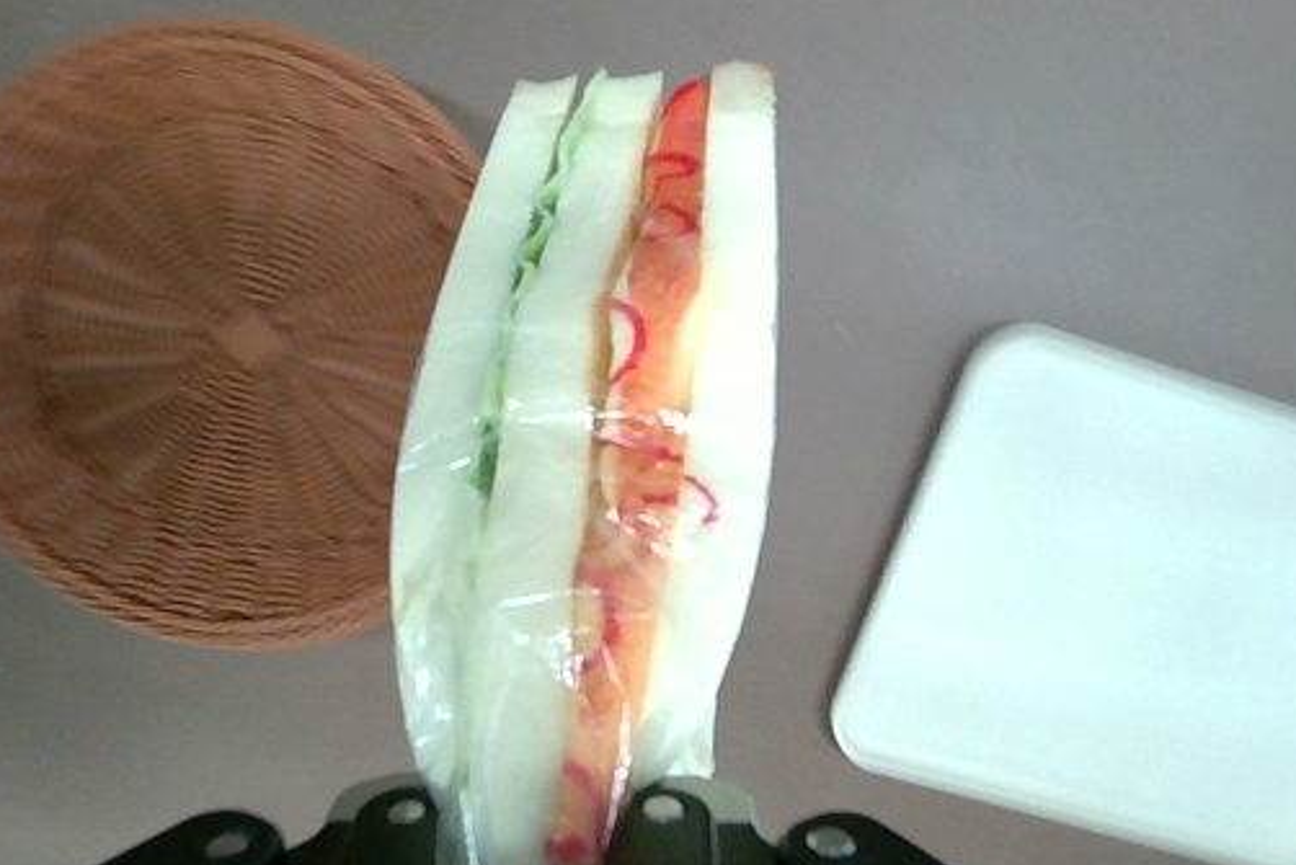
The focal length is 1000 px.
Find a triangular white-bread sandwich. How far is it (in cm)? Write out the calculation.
Pixel: (584, 468)
Edges: (401, 460), (765, 495)
Size in pixels = √((765 - 401)² + (495 - 460)²) = 366 px
Real size ≈ 5.3 cm
Distance from the camera = focal length · real size / size in pixels = 1000 · 5.3 / 366 = 14.5 cm
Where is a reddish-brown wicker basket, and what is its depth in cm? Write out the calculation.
Pixel: (182, 238)
Edges: (109, 616), (229, 21)
Size in pixels = √((229 - 109)² + (616 - 21)²) = 607 px
Real size ≈ 28.6 cm
Distance from the camera = focal length · real size / size in pixels = 1000 · 28.6 / 607 = 47.1 cm
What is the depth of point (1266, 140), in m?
0.52
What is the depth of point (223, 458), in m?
0.51
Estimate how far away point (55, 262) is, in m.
0.48
